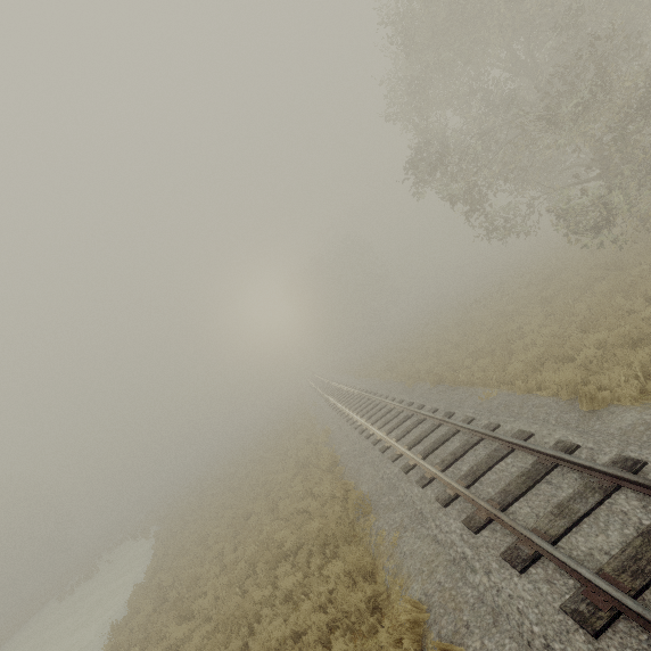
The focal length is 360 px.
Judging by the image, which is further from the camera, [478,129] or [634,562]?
[478,129]

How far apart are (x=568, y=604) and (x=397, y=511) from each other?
15.7ft

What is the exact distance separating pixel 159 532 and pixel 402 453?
1001 inches

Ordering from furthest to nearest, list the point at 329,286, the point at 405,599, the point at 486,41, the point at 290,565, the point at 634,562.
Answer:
the point at 329,286
the point at 486,41
the point at 290,565
the point at 405,599
the point at 634,562

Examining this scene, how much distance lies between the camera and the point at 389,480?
1035cm

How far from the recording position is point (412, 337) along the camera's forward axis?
3323 cm

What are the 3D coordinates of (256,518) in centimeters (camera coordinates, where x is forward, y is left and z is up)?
(1557, 304, -848)

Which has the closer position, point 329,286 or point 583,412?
point 583,412

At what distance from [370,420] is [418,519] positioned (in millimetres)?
9039

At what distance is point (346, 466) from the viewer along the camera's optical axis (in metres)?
14.0

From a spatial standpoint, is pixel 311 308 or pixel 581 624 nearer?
pixel 581 624

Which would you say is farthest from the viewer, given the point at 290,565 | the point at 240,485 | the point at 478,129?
the point at 240,485

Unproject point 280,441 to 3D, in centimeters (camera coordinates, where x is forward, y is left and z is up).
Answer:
(2981, 379, -968)

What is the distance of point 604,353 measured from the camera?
10188mm

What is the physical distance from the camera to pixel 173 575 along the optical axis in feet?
51.1

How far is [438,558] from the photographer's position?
6536mm

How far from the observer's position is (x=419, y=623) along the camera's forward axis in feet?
18.5

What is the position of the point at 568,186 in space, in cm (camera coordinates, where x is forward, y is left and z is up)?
(1867, -1195, 682)

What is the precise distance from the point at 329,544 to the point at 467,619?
216 inches

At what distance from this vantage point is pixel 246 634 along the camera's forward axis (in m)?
8.58

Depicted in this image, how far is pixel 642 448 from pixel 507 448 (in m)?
2.44
